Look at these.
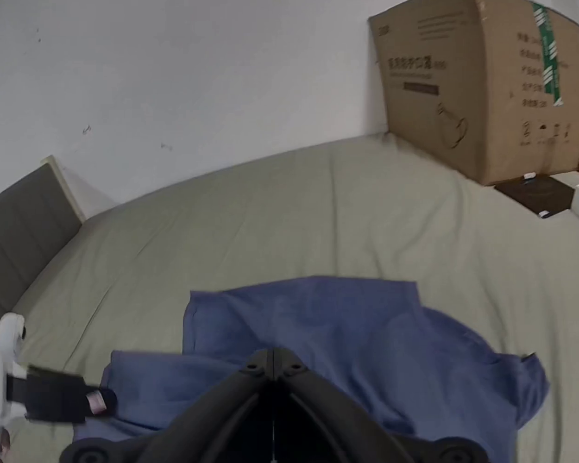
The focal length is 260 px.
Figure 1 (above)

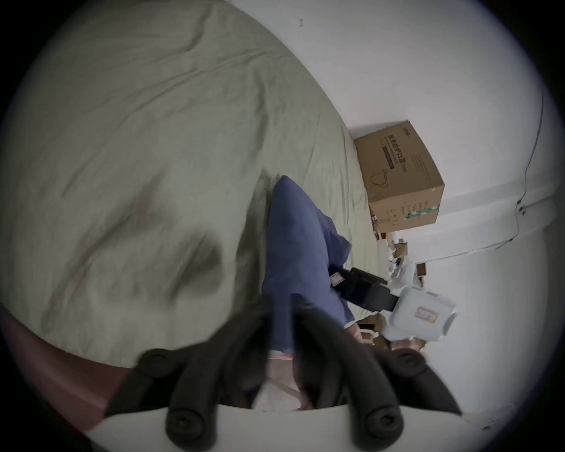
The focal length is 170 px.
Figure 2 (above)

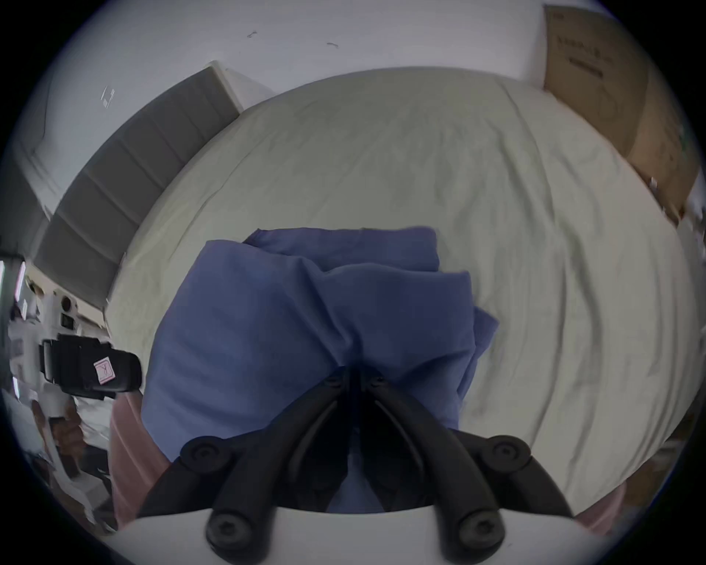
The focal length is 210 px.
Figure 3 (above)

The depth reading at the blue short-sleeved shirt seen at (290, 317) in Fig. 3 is 0.15 meters.
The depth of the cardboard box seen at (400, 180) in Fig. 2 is 0.81 meters.
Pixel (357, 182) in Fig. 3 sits 0.17 meters from the camera.
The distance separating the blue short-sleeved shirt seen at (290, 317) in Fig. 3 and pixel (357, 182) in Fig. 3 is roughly 0.12 meters.
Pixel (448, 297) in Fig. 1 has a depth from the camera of 0.31 meters.
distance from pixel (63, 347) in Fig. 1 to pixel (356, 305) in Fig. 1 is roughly 0.55 meters
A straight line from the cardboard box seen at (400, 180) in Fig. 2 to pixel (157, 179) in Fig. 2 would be 1.09 meters long.
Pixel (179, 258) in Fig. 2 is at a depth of 0.11 meters.
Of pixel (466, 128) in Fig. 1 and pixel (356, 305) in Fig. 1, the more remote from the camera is pixel (466, 128) in Fig. 1.
